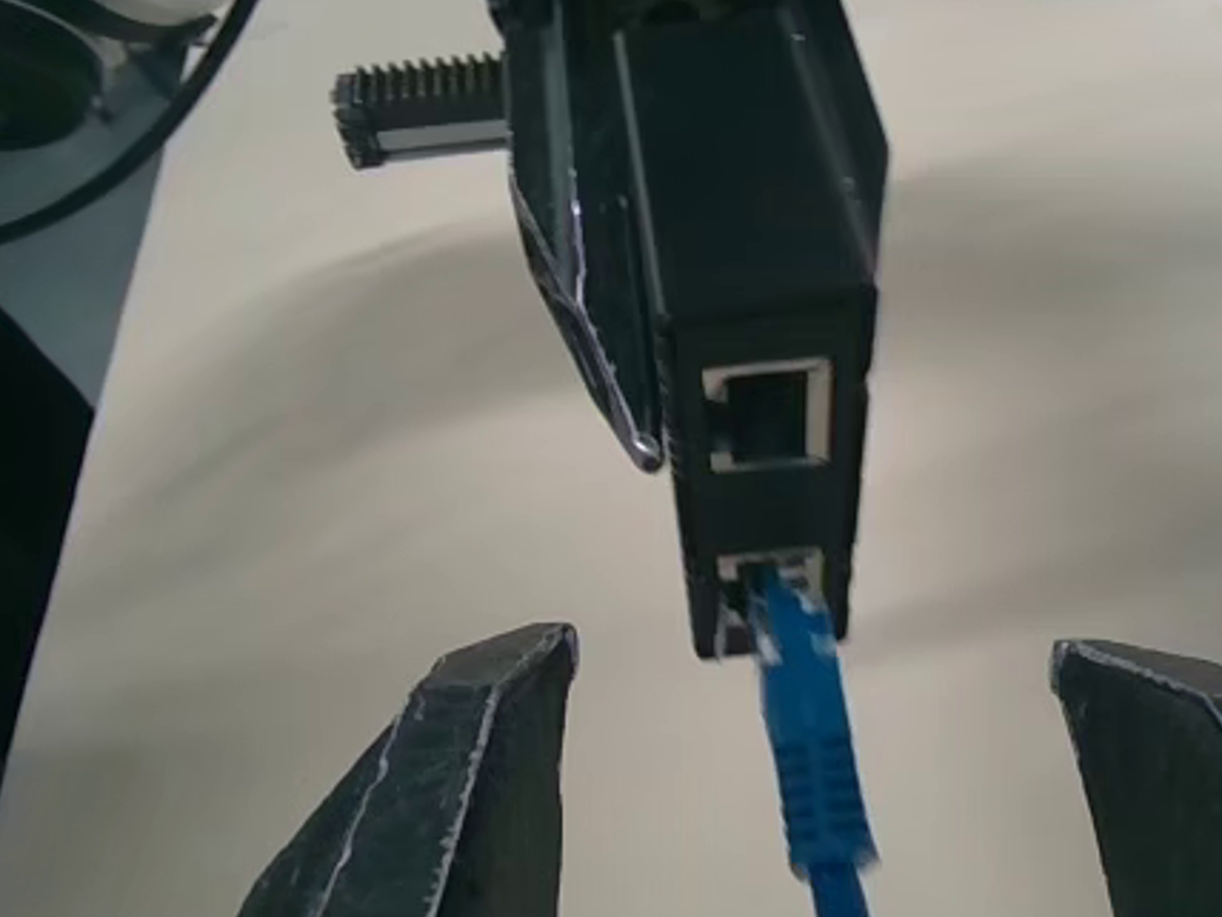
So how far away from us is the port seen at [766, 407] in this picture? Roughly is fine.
Approx. 4 inches
